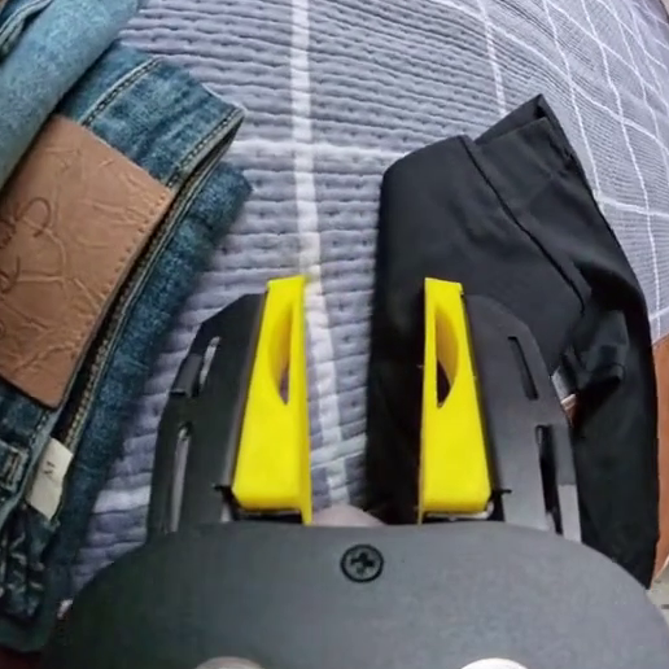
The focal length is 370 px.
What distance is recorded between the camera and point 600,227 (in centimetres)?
63.9

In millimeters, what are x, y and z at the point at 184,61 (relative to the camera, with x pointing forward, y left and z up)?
(310, 172, 289)

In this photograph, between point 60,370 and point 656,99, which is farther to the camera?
point 656,99

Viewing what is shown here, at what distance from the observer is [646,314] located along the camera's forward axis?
2.296 feet

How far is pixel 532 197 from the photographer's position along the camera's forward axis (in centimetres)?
54.0

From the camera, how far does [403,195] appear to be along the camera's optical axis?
1.302ft

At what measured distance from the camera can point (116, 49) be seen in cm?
22.8

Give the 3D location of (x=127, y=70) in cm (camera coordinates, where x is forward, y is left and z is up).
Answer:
(23.0, 18.2, 21.3)

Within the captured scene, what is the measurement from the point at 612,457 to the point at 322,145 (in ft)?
3.084

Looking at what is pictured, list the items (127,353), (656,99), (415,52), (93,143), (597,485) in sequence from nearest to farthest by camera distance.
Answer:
(93,143) < (127,353) < (415,52) < (597,485) < (656,99)

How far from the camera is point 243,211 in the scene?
34.6cm

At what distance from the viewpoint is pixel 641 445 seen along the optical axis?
0.813 meters

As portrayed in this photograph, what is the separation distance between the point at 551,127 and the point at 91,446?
0.861 metres

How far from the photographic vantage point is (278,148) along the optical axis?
0.360 m

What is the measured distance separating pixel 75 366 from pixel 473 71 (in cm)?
68.6

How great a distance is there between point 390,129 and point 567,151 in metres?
0.452

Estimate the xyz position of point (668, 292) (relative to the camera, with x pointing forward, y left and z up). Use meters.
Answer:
(0.932, -1.153, 0.106)

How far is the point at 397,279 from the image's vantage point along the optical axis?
38.1 centimetres

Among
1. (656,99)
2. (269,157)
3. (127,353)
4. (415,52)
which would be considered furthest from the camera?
(656,99)

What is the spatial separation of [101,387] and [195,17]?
0.407 m

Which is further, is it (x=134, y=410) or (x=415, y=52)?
(x=415, y=52)

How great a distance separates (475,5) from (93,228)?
77.1 centimetres

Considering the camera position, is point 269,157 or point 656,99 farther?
point 656,99
